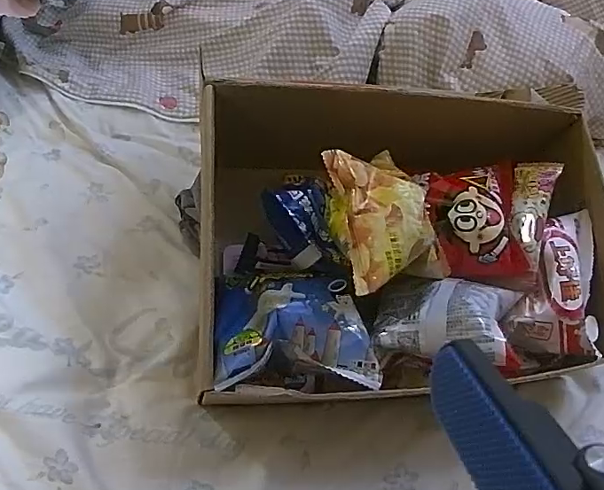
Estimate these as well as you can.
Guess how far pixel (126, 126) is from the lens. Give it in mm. 556 millimeters
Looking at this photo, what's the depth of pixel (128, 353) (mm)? 351 millimeters
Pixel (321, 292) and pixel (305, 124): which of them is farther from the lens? pixel (305, 124)
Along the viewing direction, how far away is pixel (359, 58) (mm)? 593 millimeters
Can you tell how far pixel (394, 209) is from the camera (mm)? 287 millimeters
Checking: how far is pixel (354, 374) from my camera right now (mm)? 292 millimeters
